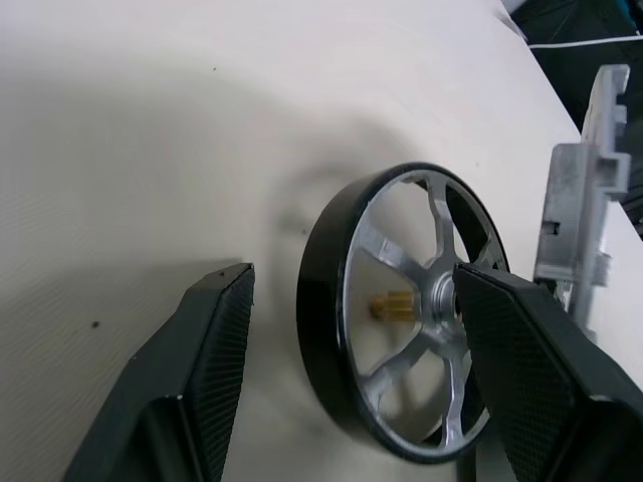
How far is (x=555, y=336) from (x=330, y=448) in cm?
5.8

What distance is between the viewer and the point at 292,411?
0.092m

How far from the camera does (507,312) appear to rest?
0.078 m

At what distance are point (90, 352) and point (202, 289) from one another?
0.024 meters

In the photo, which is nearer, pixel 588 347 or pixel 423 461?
pixel 588 347

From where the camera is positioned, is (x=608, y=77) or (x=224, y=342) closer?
(x=224, y=342)

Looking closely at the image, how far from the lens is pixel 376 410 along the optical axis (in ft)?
0.293

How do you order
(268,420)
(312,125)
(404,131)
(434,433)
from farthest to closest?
(404,131) > (312,125) > (434,433) > (268,420)

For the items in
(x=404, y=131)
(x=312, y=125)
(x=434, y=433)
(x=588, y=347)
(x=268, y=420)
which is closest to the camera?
(x=588, y=347)

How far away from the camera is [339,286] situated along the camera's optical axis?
8.8cm

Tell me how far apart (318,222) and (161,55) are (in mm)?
71

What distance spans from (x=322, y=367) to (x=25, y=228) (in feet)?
0.228

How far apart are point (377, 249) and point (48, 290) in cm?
7.4

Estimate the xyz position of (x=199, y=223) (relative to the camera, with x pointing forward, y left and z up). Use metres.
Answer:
(0.100, 0.032, 0.005)

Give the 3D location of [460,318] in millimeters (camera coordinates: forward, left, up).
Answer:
(117, -40, -22)

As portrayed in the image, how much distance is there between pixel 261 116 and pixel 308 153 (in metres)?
0.020

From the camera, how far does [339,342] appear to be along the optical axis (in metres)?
0.086

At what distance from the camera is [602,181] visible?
9.0 centimetres

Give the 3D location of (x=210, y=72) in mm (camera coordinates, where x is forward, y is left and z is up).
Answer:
(127, 37, 56)

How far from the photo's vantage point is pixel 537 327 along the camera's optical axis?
68 mm

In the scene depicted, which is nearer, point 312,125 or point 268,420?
point 268,420

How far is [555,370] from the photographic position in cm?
6.1

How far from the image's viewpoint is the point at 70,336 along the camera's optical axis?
0.076 metres
